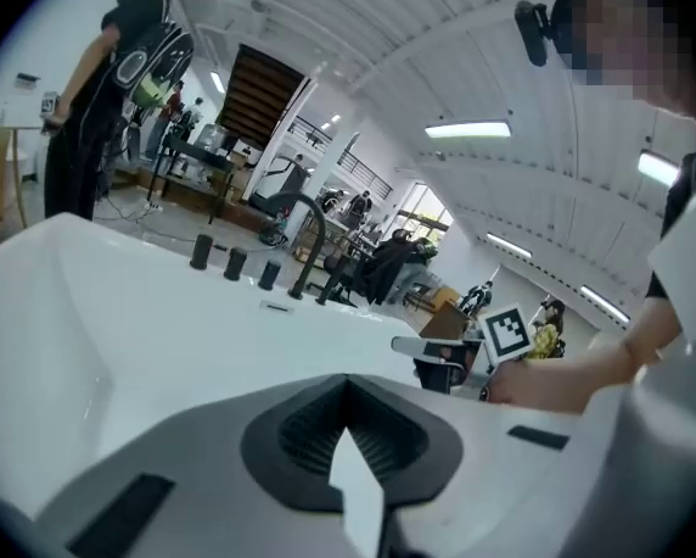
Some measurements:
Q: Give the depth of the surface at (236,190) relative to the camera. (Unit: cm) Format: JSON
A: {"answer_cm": 235.9}
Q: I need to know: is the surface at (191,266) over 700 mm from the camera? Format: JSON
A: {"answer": false}
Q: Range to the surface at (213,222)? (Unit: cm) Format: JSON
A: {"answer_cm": 204.5}
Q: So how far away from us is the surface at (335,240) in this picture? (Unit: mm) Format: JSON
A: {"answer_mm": 2868}
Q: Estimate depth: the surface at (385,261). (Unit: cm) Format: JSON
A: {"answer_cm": 167.4}
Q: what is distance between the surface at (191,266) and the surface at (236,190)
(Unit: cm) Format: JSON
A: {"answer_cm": 267.4}
